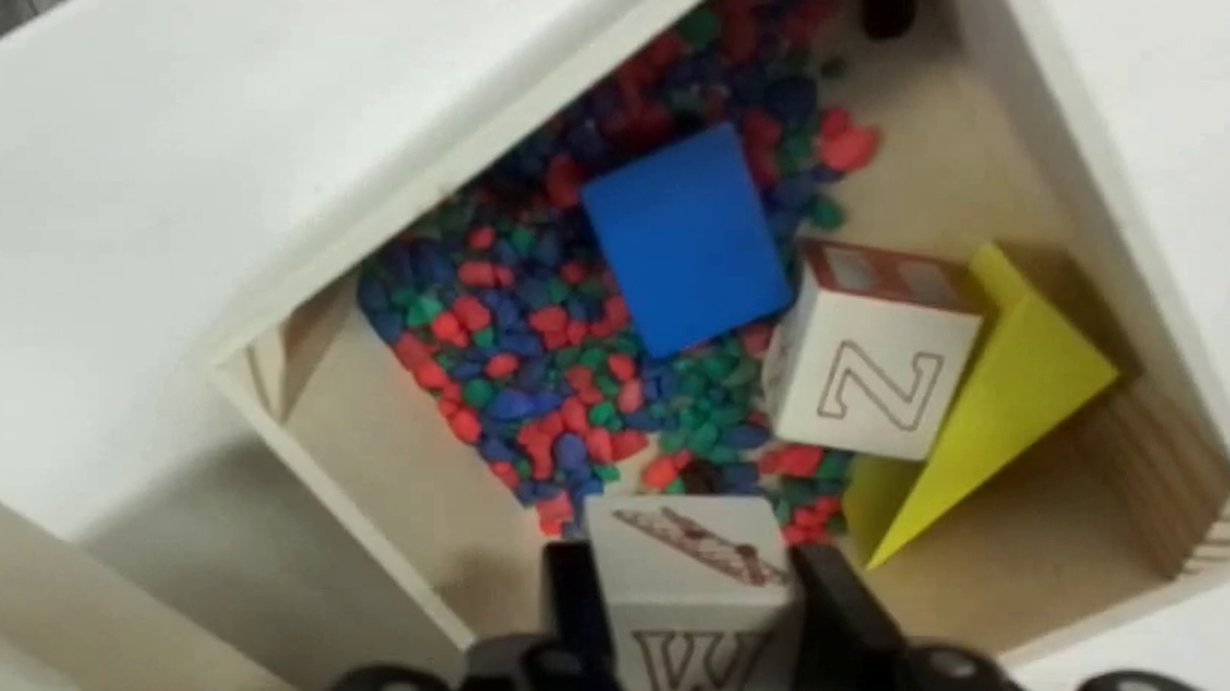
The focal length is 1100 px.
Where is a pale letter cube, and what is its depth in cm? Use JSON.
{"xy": [701, 678], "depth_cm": 16.6}
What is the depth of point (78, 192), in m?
0.23
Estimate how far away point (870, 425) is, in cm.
20.5
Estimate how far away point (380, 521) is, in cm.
19.9
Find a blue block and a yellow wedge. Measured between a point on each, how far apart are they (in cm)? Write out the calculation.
Blue block: at (690, 243), depth: about 20.0 cm
Yellow wedge: at (985, 416), depth: about 20.4 cm
Offset across the image: about 6.4 cm
Depth offset = 20.4 - 20.0 = 0.4 cm
Total distance = sqrt(offset across the image^2 + depth offset^2) = sqrt(6.4^2 + 0.4^2) = 6.4 cm
